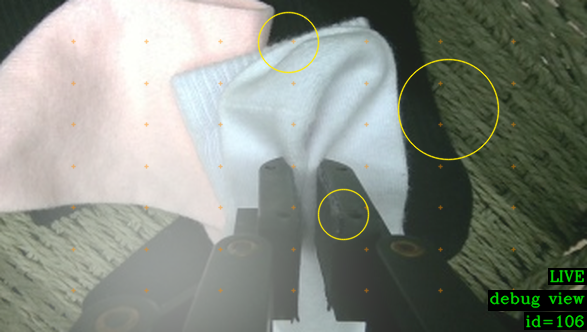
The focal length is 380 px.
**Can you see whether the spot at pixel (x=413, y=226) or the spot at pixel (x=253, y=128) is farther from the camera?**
spot at pixel (x=413, y=226)

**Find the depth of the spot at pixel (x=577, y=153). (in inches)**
6.1

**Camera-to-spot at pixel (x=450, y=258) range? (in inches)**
6.3

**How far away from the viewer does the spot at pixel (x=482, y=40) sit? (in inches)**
5.7

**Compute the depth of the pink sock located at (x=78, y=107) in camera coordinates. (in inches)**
4.9

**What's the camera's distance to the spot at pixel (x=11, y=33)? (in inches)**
4.9

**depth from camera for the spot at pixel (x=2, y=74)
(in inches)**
4.5

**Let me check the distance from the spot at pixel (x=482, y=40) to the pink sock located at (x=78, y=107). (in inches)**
5.9

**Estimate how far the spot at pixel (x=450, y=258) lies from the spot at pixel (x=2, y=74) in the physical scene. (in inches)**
7.0

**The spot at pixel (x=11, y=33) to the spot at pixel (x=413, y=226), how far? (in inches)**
6.6

